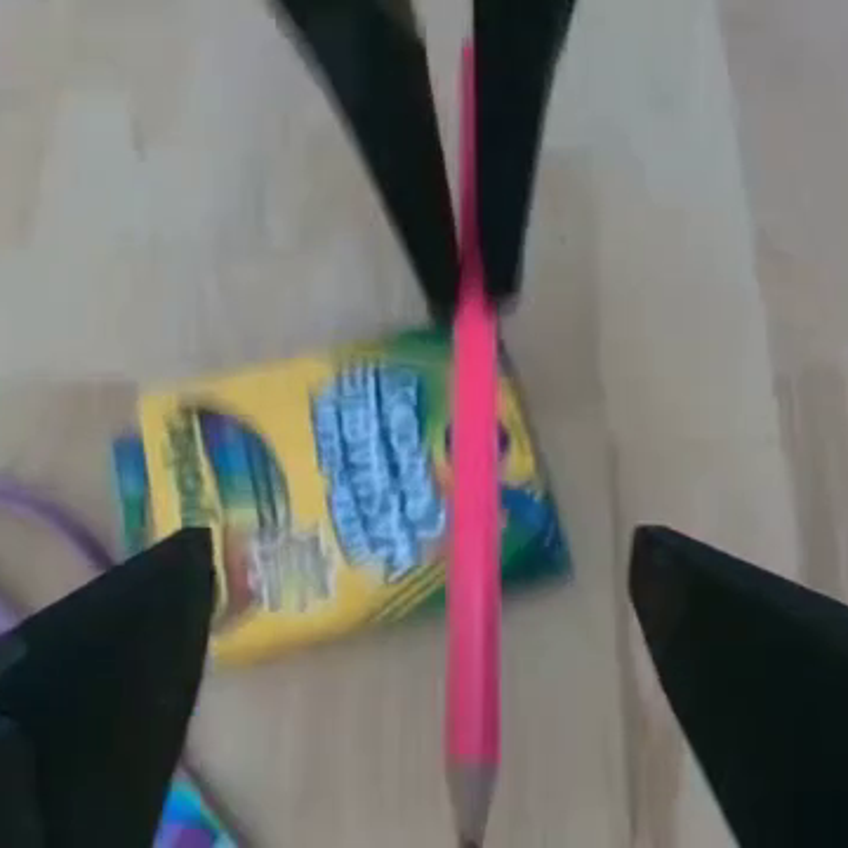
Q1. Give the lateral move that would center the gripper on the pink pencil seen at (474, 590).
A1. Right by 6 mm

